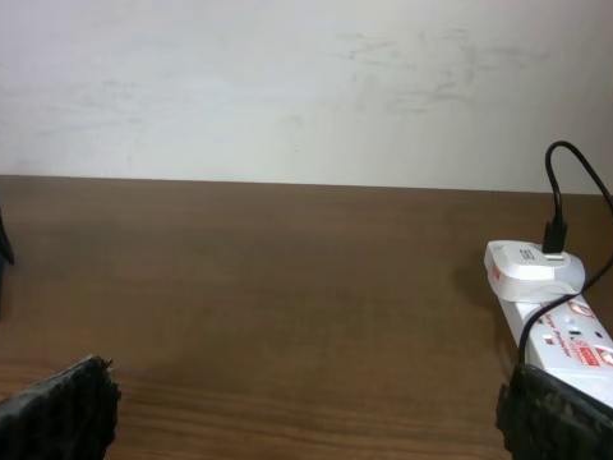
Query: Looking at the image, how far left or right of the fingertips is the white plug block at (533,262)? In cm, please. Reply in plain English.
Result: Probably 18.0 cm right.
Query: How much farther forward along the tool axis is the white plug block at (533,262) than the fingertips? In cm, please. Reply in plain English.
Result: 22.6 cm forward.
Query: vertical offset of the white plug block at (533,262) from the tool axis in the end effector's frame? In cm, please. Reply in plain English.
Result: Move 9.5 cm down.
